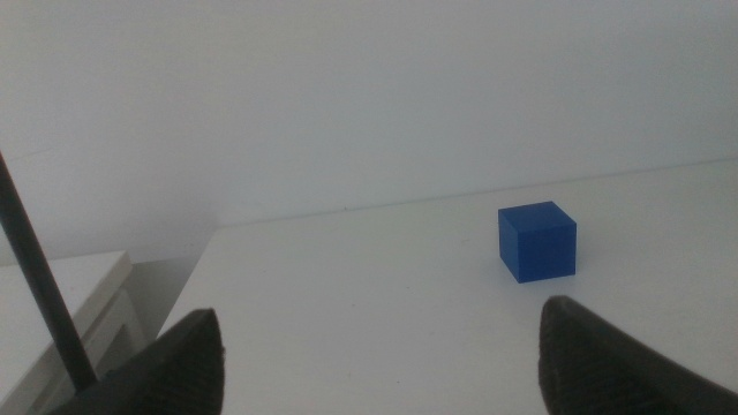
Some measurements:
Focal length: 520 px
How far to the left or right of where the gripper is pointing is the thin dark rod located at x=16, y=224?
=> Left by 9.7 inches.
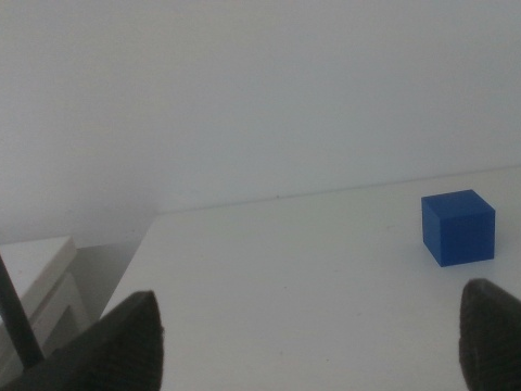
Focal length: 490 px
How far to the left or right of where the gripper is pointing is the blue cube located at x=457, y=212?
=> Right by 5.3 inches.
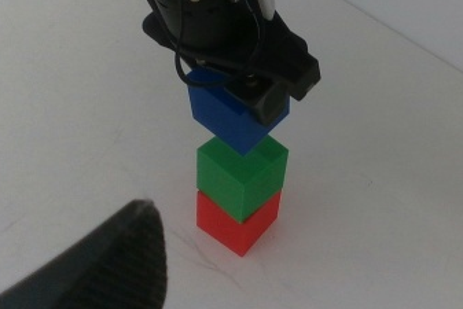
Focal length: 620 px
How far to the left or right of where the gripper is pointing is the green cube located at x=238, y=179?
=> Left by 2.7 inches.
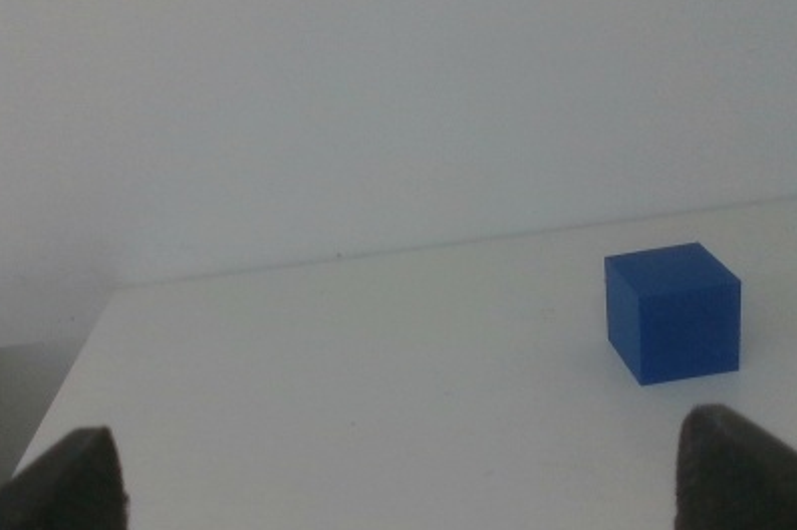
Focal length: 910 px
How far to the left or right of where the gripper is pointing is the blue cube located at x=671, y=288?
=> Right by 5.2 inches.
